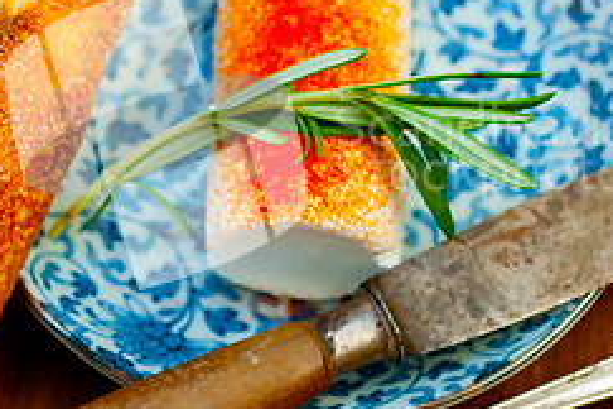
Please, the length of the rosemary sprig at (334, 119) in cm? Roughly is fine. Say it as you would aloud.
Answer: Ten centimetres
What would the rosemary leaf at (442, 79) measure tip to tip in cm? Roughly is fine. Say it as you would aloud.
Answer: Four centimetres
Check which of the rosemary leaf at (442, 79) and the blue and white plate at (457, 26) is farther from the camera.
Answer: The blue and white plate
